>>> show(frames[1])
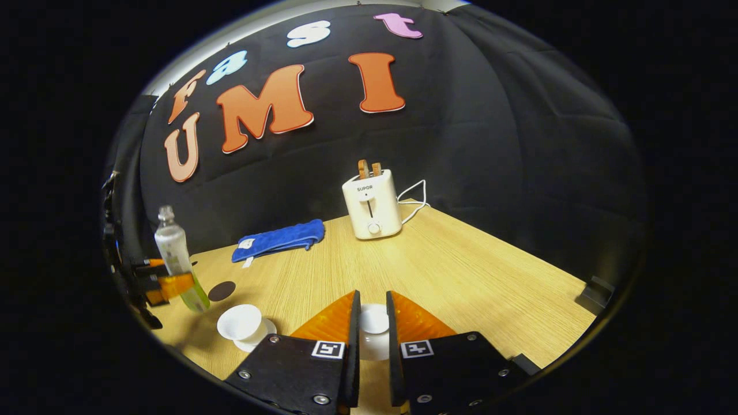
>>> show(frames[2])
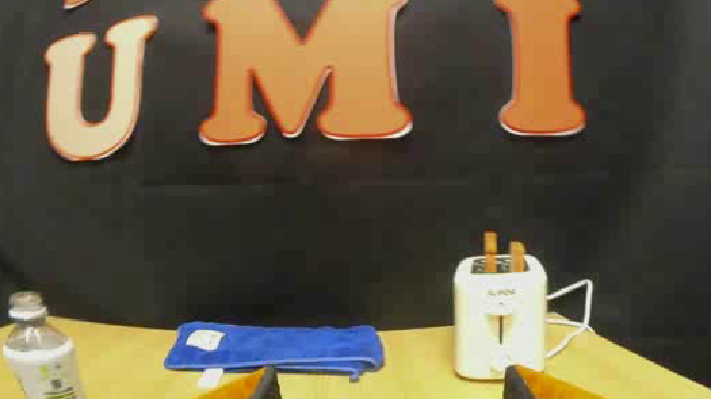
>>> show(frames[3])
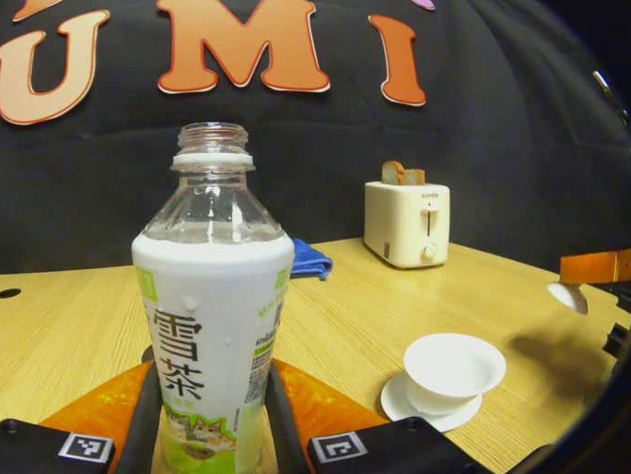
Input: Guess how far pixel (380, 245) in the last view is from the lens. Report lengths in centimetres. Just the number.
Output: 55.3
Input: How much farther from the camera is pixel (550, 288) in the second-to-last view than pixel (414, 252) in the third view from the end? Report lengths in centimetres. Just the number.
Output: 38.5
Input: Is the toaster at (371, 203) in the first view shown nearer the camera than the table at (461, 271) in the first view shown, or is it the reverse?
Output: table
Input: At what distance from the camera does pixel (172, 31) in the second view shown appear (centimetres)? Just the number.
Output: 71.6
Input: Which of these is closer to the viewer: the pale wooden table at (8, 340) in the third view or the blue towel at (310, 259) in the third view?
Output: pale wooden table
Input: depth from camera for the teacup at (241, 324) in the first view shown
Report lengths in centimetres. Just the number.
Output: 14.9
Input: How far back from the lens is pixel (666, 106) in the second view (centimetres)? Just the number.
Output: 65.0
